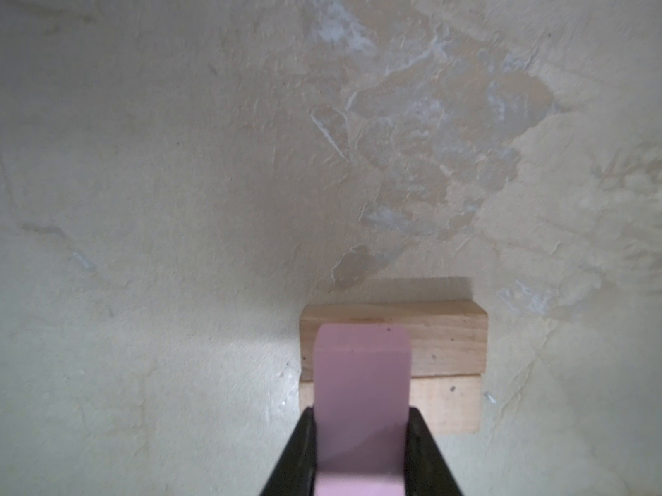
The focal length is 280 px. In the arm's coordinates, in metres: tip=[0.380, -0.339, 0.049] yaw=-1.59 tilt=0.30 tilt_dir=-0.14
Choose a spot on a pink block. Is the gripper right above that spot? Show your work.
Pink block: pixel (362, 408)
Spot straight below the gripper: (358, 400)
Gap right in the image ≈ 0.001 m
Gap up in the image ≈ 0.005 m (measured in the arm's xy plane; from this camera angle, the point appears below the landing spot)
Image right, in the arm's axes = (cos(yaw), sin(yaw)) = (cos(-1.59), sin(-1.59)) = (-0.019, -1.000)
Image up, in the arm's axes = (-sin(yaw), cos(yaw)) = (1.000, -0.019)
Move = gap right × image right + gap up × image up = 0.001 × (-0.019, -1.000) + 0.005 × (1.000, -0.019) = (0.005, -0.001) m
New position = tip + move = (0.380, -0.339) + (0.005, -0.001) = (0.385, -0.340) m
Length of the move = √(0.005² + (-0.001)²) = 0.005 m
Lined up (within 0.02 m)? 0.005 < 0.02, so yes
